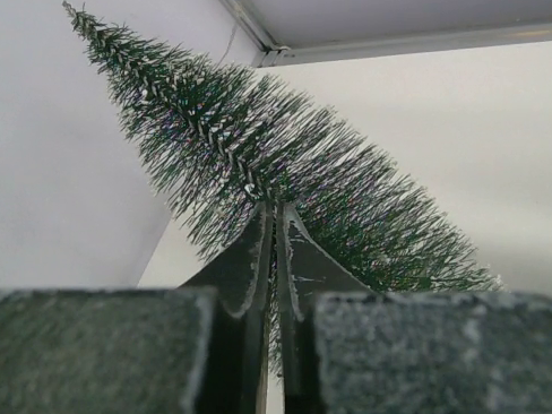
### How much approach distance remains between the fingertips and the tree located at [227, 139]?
Something like 32 mm.

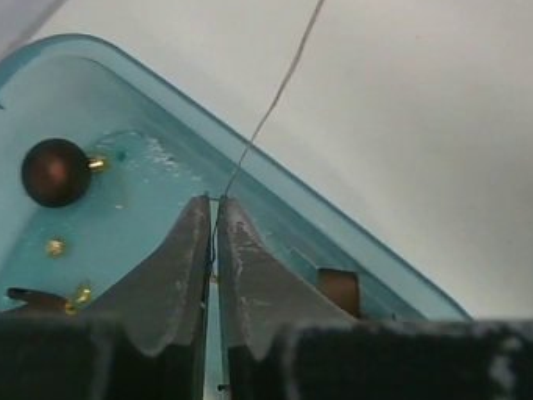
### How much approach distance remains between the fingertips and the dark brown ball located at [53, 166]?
Something like 163 mm.

